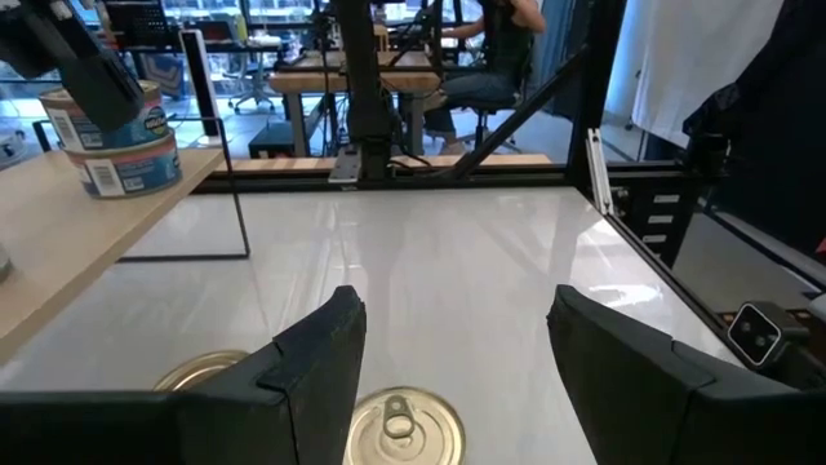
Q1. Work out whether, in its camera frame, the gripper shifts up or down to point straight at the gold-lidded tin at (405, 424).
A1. down

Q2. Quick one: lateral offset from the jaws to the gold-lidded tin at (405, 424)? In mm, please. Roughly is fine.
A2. 18 mm left

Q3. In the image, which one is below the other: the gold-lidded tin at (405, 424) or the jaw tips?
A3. the gold-lidded tin at (405, 424)

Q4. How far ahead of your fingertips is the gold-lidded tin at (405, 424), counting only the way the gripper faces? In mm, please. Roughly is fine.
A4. 128 mm

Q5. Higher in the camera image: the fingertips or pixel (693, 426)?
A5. the fingertips

